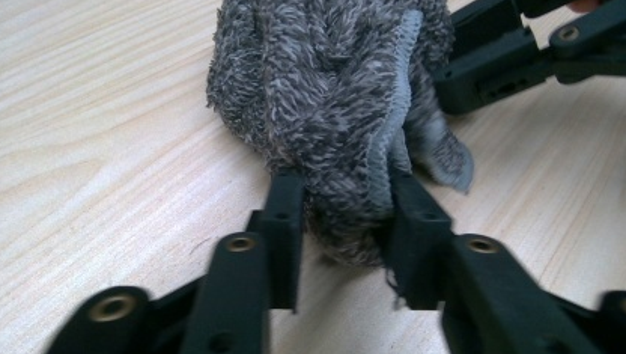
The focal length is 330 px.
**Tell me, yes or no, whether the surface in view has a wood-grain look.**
Yes, it does.

**Give me the difference in range between the cloth at (333, 110) and the point at (164, 297), the first being farther. Use a full sentence.**
How much farther the cloth at (333, 110) is than the point at (164, 297) from the camera: 2.4 centimeters.

**Which is further into the scene, the point at (387, 183) or the point at (101, 77)? Use a full sentence.**
Between the point at (387, 183) and the point at (101, 77), the object deeper in the scene is the point at (101, 77).

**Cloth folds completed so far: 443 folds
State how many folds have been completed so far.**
443 folds

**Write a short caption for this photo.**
Black grippers handling a fuzzy gray cloth

**Which is at a greater distance from the camera, the point at (173, 336) or the point at (342, 258)? Use a full sentence.**
Checking the point at (173, 336) against the point at (342, 258), the farther from the camera turns out to be the point at (342, 258).

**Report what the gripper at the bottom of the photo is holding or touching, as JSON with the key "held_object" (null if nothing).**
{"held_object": "fluffy gray cloth"}

